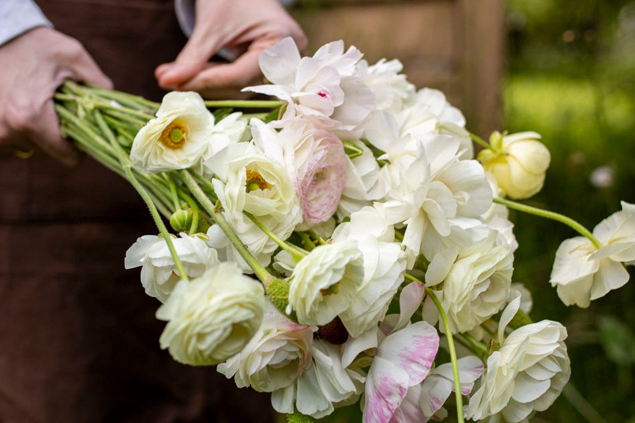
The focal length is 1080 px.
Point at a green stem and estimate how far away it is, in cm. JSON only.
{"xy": [141, 193], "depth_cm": 70.3}
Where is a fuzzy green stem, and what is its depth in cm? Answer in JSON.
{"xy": [450, 346], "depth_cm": 66.3}
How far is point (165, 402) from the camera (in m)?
1.06
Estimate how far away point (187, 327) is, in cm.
60.8
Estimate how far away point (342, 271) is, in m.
0.62
